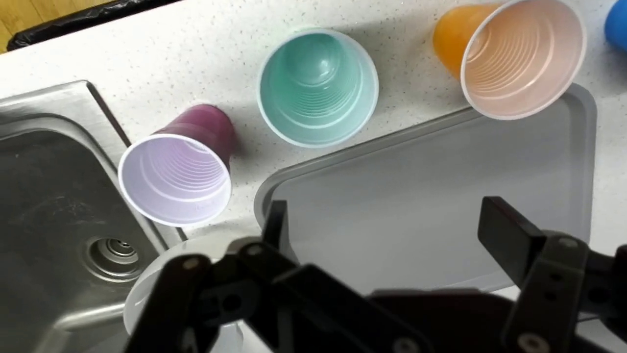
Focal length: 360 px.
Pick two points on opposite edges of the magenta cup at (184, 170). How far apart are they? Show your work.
True size ≈ 9.1 cm
Opposite edges: (159, 129), (214, 217)
Apparent size = √((214 − 159)² + (217 − 129)²) = 104 px
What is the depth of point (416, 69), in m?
0.385
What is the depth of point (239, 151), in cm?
42.1
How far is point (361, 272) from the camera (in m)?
0.526
